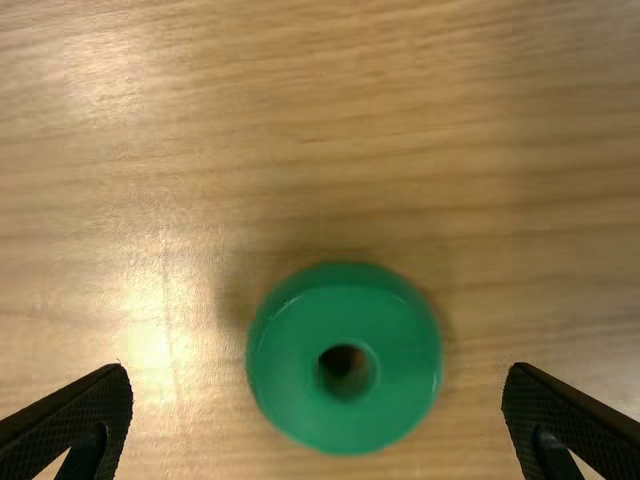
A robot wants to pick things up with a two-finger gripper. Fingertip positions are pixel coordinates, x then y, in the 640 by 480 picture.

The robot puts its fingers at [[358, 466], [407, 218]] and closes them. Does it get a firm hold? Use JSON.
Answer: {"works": true}

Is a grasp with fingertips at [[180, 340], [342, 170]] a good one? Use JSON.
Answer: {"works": false, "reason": "misses"}

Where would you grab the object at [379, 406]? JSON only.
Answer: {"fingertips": [[216, 349], [469, 334]]}

